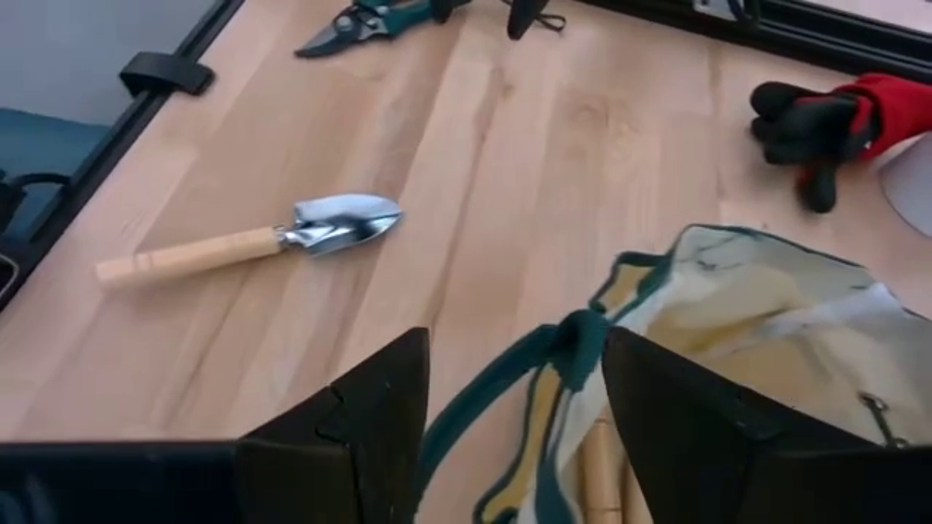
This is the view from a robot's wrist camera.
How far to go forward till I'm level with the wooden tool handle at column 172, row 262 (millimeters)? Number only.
160

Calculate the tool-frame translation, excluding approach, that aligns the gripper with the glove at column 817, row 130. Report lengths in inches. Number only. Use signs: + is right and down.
10.1, -1.1

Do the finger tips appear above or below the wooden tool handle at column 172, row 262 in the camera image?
below

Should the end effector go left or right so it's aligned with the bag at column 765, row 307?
right

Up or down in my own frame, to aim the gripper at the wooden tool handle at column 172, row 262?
down

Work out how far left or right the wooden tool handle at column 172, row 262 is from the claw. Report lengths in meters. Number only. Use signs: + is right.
-0.183

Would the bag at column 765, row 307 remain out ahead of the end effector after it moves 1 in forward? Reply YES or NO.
YES

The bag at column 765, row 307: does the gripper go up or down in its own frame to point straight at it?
down

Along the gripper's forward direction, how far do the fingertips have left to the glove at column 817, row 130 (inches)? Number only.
11.0

